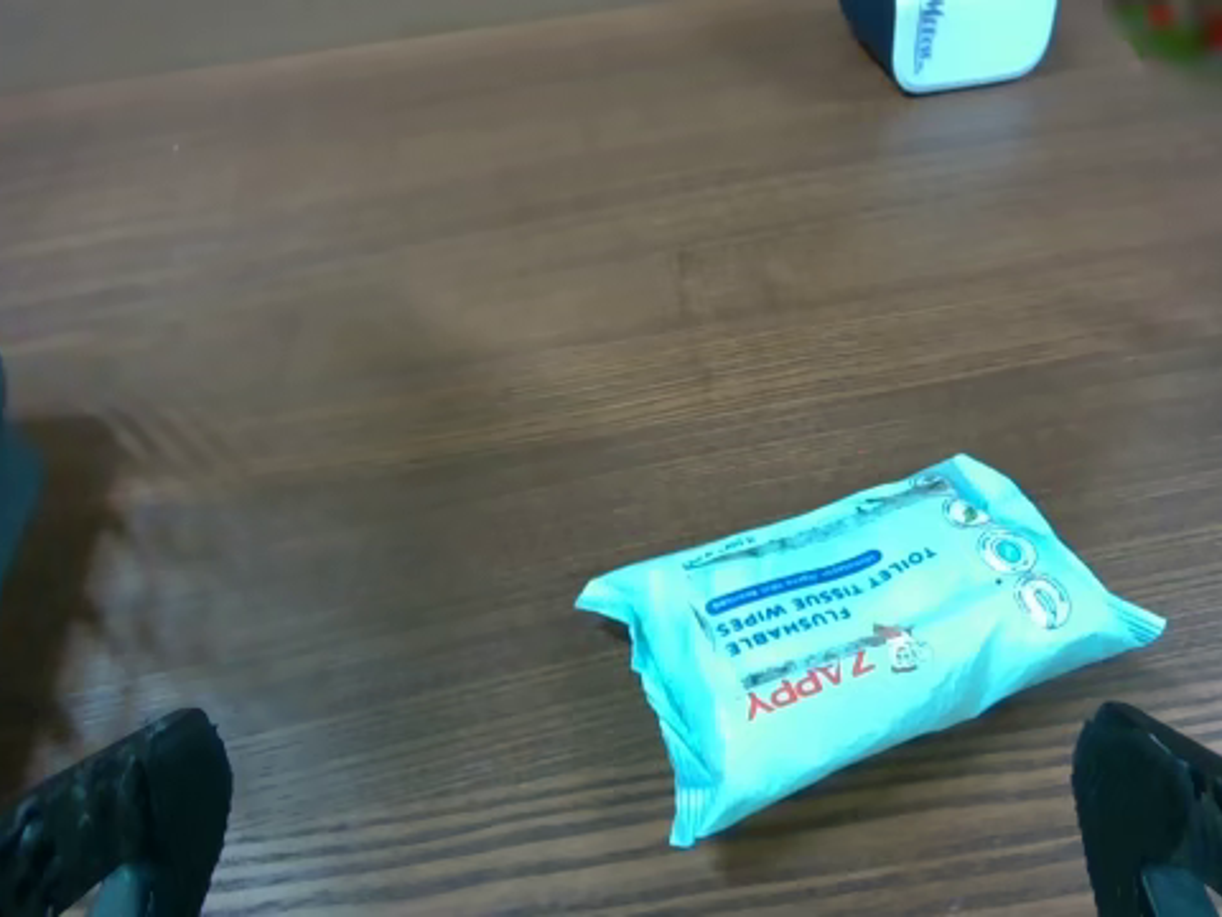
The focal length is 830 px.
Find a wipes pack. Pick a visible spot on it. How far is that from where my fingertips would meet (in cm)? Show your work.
Where the fingertips would meet: pixel (647, 753), depth ~ 9.5 cm
Wipes pack: pixel (871, 640), depth ~ 20.2 cm
Forward = object depth - fingertip depth = 20.2 - 9.5 = 10.7 cm
Right of the fingertips ~ 5.4 cm
Down from the fingertips ~ 1.0 cm
Straight-line distance = sqrt(forward**2 + right**2 + down**2) = sqrt(10.7**2 + 5.4**2 + 1.0**2) = 12.0 cm
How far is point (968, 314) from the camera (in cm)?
32.8
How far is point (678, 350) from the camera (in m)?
0.326
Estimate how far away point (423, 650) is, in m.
0.249
